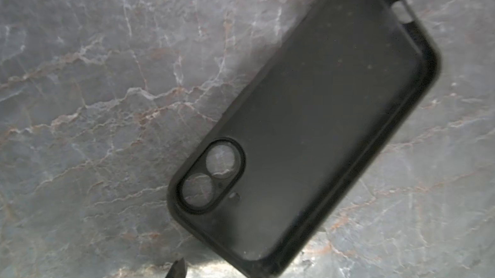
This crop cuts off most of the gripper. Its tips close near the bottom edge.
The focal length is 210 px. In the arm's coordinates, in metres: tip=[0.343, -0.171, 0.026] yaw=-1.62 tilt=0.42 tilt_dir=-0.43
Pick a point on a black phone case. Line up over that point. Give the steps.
Black phone case: pixel (322, 107)
Spot straight below the gripper: (210, 250)
Gap right in the picture ≈ 0.061 m
Gap up in the picture ≈ 0.071 m
Picture right, in the arm's axes = (cos(yaw), sin(yaw)) = (cos(-1.62), sin(-1.62)) = (-0.049, -0.999)
Picture up, in the arm's axes = (-sin(yaw), cos(yaw)) = (0.999, -0.049)
Move = gap right × picture right + gap up × picture up = 0.061 × (-0.049, -0.999) + 0.071 × (0.999, -0.049) = (0.068, -0.064) m
Target = tip + move = (0.343, -0.171) + (0.068, -0.064) = (0.411, -0.235) m
Length of the move = √(0.068² + (-0.064)²) = 0.093 m
Lined up before moving (within 0.02 m)? 0.093 ≥ 0.02, so no
